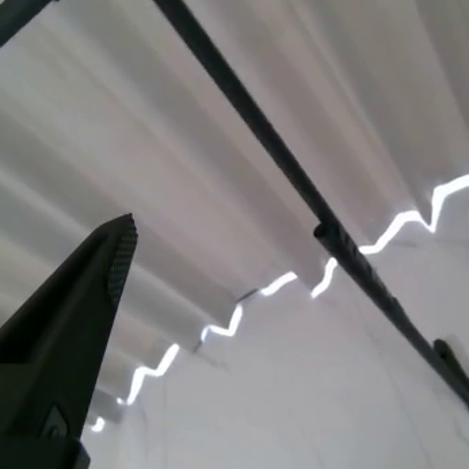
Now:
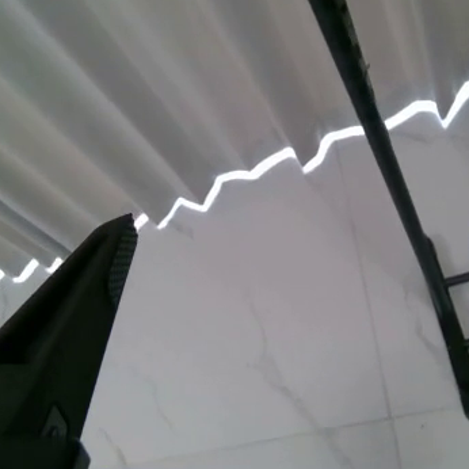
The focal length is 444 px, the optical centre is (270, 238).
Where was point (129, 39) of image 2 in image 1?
[147, 219]
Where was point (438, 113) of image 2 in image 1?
[422, 220]
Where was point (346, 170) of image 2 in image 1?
[353, 289]
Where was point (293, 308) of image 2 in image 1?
[339, 426]
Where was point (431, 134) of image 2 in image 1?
[421, 240]
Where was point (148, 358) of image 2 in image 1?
out of view
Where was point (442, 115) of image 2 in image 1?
[427, 221]
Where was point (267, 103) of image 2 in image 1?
[272, 241]
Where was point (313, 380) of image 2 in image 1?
out of view
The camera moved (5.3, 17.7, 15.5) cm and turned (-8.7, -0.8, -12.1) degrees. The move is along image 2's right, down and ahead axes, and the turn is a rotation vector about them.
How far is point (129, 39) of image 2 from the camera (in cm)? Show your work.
Match in image 1: (147, 219)
Lens distortion: small
Without the rotation = (147, 219) rotated by (8.7, 0.8, 12.1) degrees = (165, 126)
Shift in y = 126 − 39 = 87 px
Pixels from centre = 126 − 238 = -112 px
Depth = (focal length × move down − pixels from centre × move ahead) / shift = (444 × 17.7 − (-112) × 15.5) / 87 = (7858.8 − (-1736)) / 87 = 9594.8 / 87 = 110.3 cm
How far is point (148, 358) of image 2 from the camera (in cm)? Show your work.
Match in image 1: out of view, so can't triangulate
Depth by eye ≈ 118.5 cm
